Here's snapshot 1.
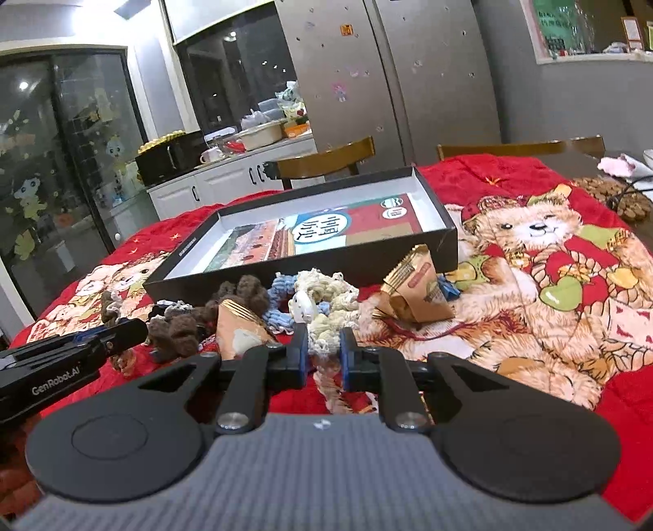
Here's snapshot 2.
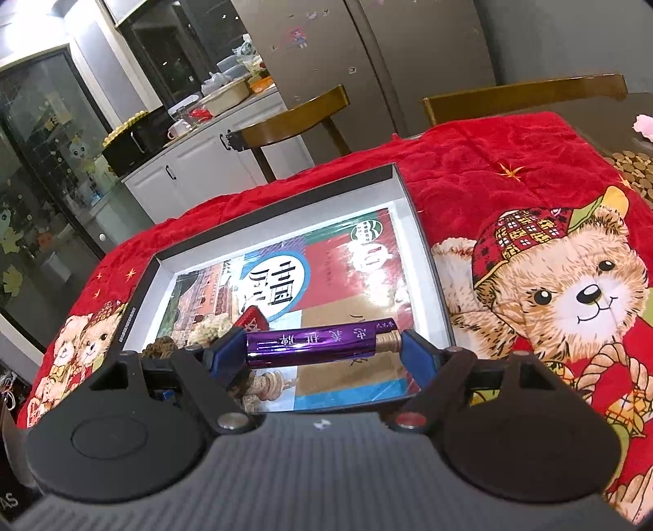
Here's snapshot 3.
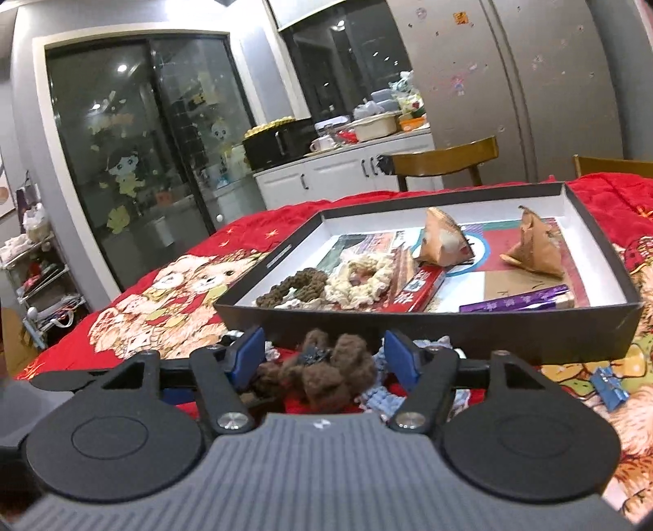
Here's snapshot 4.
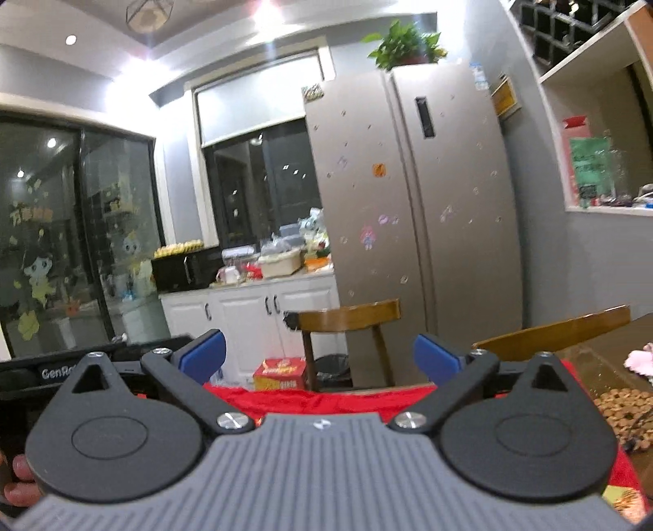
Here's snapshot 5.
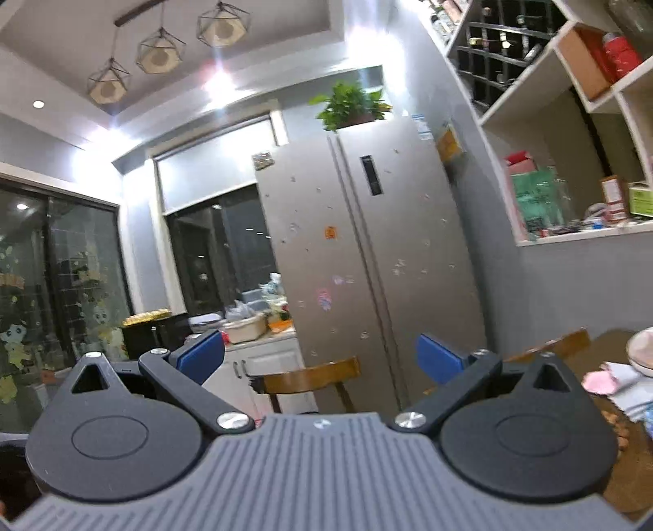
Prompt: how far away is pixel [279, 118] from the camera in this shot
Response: approximately 221.7 cm

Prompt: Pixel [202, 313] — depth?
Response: approximately 232.9 cm

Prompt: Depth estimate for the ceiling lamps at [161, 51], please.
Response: approximately 97.6 cm

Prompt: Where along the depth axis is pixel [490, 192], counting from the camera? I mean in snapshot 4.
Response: approximately 123.3 cm

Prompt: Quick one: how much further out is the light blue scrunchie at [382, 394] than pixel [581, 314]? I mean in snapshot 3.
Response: approximately 4.5 cm

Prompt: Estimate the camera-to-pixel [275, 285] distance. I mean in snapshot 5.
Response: approximately 201.8 cm

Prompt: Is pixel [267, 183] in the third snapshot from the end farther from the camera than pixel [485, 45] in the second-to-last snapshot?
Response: yes

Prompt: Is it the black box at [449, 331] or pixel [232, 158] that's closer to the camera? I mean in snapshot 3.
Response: the black box at [449, 331]

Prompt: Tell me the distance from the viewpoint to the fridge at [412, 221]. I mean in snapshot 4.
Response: approximately 131.9 cm

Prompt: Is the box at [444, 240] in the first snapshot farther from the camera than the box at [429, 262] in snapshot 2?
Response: yes

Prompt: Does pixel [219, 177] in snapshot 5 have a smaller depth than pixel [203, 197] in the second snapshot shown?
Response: no

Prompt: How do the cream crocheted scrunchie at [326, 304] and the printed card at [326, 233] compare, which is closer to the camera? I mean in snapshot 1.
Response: the cream crocheted scrunchie

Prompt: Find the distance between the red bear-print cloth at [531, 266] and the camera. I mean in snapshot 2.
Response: approximately 17.7 cm

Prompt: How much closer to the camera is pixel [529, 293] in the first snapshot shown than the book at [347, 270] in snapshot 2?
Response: 5.9 cm

